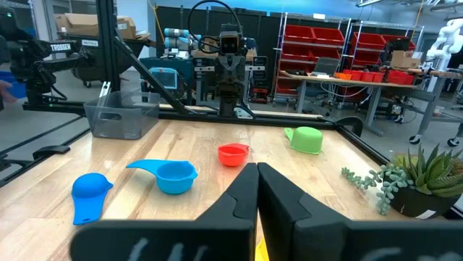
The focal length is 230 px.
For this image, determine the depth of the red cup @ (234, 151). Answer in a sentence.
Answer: The red cup @ (234, 151) has a depth from the camera of 50.1 cm.
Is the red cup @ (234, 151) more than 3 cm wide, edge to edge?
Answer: Yes
